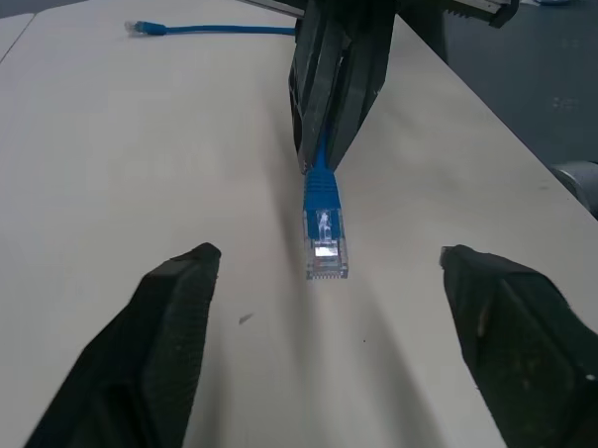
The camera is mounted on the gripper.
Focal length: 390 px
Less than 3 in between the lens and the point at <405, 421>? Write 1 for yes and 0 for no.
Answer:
0
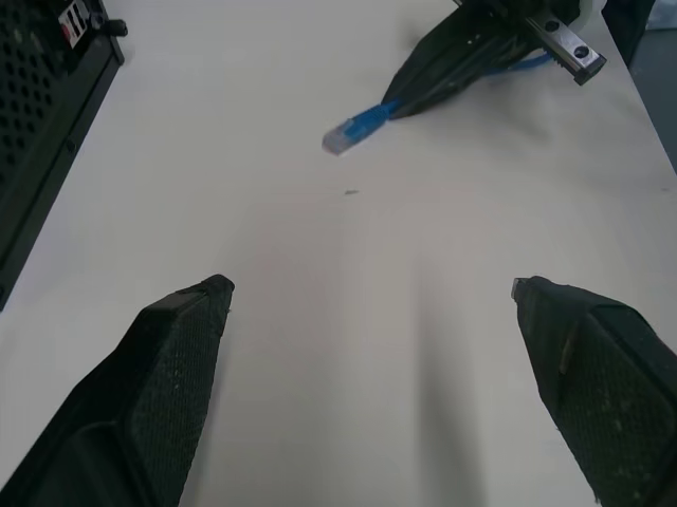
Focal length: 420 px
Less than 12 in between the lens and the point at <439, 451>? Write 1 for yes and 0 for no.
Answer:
1
